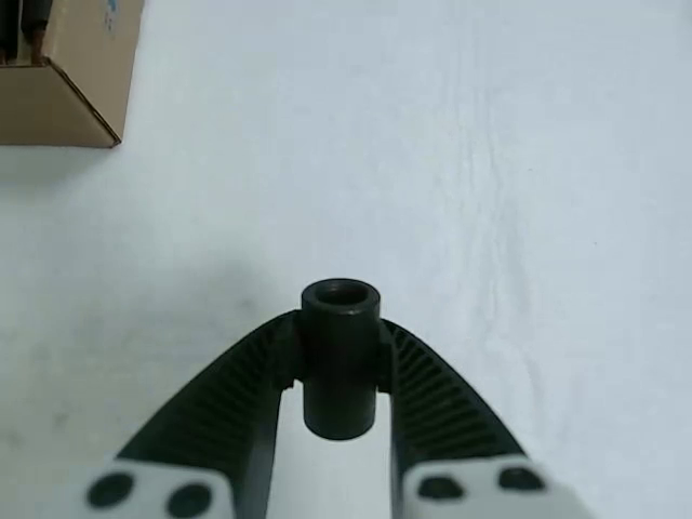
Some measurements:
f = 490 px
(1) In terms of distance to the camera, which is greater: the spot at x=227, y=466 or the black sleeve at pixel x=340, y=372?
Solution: Looks like the black sleeve at pixel x=340, y=372.
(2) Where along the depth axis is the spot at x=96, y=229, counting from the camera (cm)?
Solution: Depth: 19.1 centimetres.
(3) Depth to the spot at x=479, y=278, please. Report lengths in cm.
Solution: 18.8 centimetres or so.
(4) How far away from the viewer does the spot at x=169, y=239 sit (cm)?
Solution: 19.0 centimetres from the camera.
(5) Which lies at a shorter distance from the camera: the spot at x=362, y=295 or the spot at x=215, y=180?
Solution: That's the spot at x=362, y=295.
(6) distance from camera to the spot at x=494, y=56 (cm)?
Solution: It's roughly 21.8 centimetres from the lens.
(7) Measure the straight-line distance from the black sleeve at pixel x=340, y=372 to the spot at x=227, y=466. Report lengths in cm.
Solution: Close to 4.6 centimetres.
